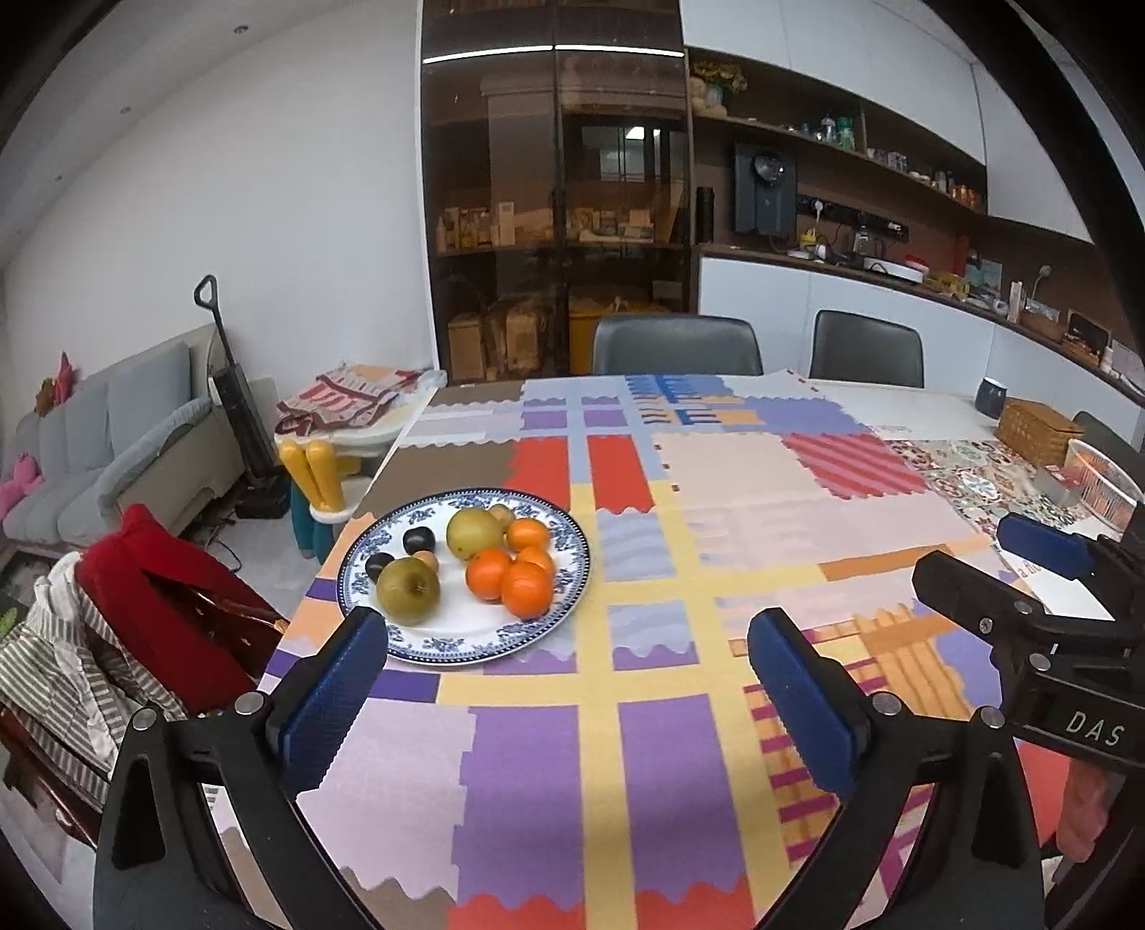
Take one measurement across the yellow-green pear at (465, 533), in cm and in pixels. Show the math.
Actual size ≈ 4.6 cm
Edges: (446, 543), (497, 519)
Apparent size = √((497 − 446)² + (543 − 519)²) = 56 px
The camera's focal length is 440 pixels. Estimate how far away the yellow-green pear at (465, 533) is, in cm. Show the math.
Distance from the camera = focal length × actual size / apparent size = 440 × 4.6 / 56 = 36.1 cm
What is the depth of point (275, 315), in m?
1.48
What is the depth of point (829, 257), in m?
1.34
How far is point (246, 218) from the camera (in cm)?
123.1
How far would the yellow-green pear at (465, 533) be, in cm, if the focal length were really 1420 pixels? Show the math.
Distance from the camera = focal length × actual size / apparent size = 1420 × 4.6 / 56 = 116.6 cm
